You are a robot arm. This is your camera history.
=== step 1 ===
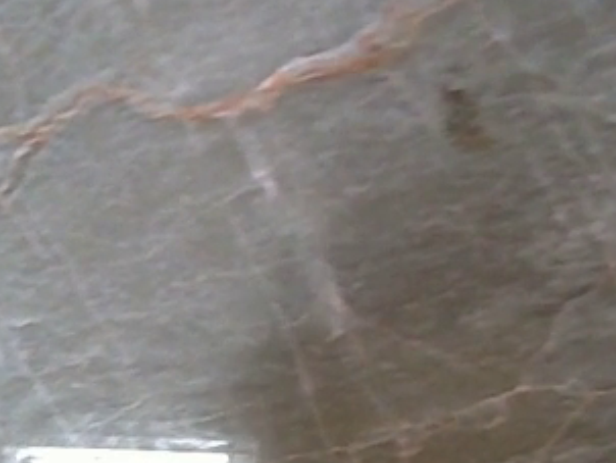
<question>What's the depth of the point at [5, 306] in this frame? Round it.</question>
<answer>9 centimeters</answer>
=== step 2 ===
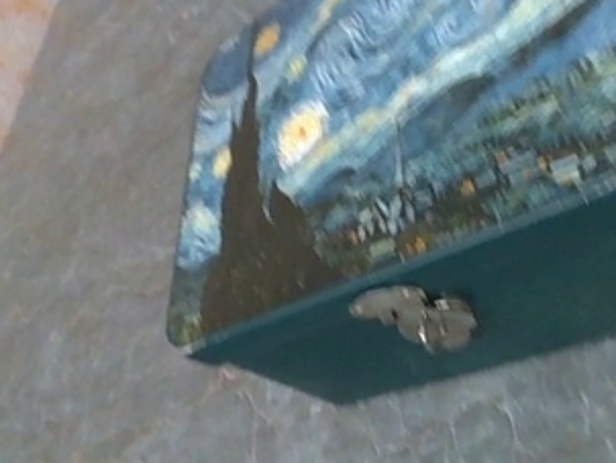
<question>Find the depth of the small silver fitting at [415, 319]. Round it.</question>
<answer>22 centimeters</answer>
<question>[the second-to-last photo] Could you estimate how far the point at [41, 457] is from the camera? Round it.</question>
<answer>9 centimeters</answer>
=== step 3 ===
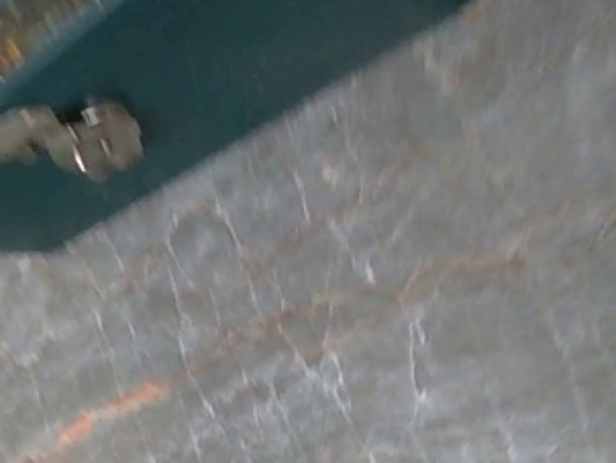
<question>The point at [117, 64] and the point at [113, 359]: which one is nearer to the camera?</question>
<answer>The point at [117, 64]</answer>
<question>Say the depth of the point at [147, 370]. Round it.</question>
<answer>23 centimeters</answer>
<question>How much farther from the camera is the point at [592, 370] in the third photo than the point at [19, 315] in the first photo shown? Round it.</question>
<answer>7 centimeters</answer>
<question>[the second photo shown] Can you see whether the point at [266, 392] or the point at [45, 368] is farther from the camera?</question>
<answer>The point at [45, 368]</answer>
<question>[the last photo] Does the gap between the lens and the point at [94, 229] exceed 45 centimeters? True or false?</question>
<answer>False</answer>
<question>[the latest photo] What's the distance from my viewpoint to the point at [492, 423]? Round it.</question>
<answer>17 centimeters</answer>
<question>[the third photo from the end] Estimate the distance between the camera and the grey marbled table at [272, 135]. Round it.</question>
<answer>8 centimeters</answer>
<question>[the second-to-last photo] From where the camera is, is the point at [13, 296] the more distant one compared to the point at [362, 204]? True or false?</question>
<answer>True</answer>
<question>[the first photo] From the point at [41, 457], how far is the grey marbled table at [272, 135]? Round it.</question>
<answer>5 centimeters</answer>
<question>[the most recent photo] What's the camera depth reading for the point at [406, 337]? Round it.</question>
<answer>18 centimeters</answer>
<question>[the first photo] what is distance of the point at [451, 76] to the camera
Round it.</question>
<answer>8 centimeters</answer>
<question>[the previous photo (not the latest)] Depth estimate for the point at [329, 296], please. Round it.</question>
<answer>21 centimeters</answer>
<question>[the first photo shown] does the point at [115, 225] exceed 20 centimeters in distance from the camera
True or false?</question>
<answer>False</answer>
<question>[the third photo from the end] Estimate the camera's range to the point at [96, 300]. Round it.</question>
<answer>9 centimeters</answer>
